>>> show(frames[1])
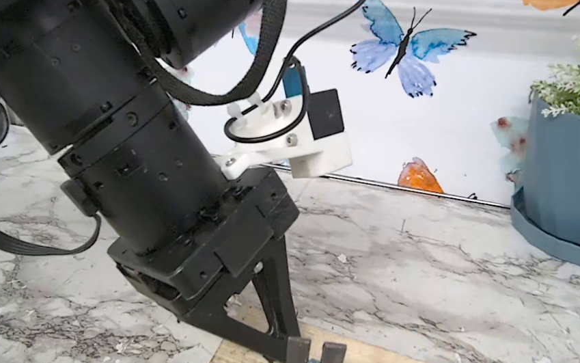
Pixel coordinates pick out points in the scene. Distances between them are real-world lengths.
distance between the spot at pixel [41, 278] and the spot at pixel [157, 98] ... 29 cm
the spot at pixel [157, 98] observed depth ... 20 cm
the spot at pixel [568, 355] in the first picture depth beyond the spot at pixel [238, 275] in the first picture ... 13 cm
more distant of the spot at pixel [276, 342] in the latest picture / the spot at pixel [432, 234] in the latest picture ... the spot at pixel [432, 234] in the latest picture
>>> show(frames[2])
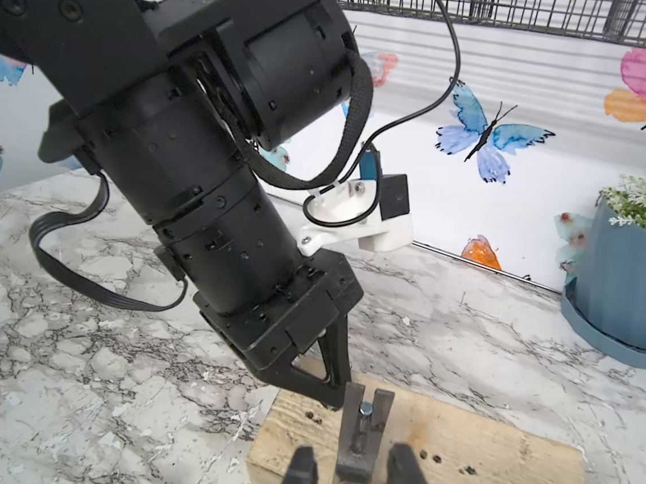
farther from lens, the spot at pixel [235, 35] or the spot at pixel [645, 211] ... the spot at pixel [645, 211]
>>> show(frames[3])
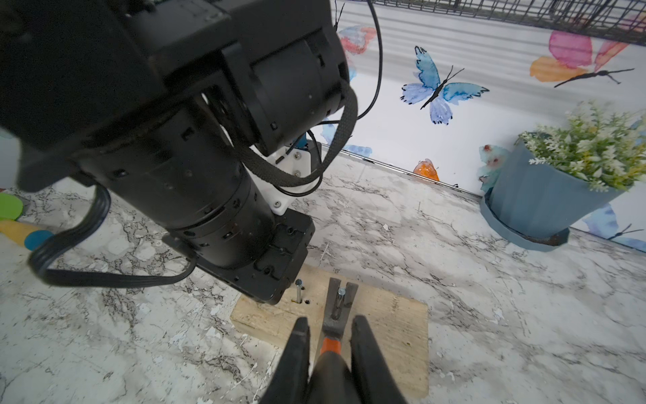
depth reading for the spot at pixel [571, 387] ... 25 cm
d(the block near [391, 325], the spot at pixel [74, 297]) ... 37 cm
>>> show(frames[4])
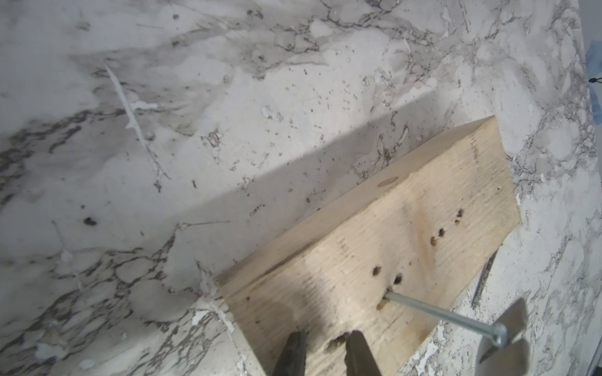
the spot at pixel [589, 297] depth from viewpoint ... 33 cm
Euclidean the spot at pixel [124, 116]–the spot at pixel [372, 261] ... 12 cm
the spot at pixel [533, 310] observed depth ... 26 cm
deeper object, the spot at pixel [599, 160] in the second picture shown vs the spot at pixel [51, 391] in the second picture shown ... the spot at pixel [599, 160] in the second picture shown
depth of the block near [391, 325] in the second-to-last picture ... 24 cm
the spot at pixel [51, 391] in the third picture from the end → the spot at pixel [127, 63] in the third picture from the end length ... 28 cm
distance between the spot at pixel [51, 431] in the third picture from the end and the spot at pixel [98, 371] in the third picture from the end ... 5 cm
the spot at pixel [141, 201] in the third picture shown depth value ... 10 cm
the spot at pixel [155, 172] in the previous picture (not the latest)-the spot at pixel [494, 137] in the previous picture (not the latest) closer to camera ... the spot at pixel [155, 172] in the previous picture (not the latest)
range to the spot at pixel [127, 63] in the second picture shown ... 13 cm
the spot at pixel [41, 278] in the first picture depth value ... 41 cm
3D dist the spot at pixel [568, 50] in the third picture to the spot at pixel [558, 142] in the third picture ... 13 cm
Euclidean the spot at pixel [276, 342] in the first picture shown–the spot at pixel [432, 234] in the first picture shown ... 28 cm
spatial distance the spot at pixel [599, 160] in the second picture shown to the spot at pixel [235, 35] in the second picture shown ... 45 cm
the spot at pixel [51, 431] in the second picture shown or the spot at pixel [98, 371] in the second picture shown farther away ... the spot at pixel [98, 371] in the second picture shown
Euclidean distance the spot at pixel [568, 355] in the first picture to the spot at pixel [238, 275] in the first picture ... 27 cm
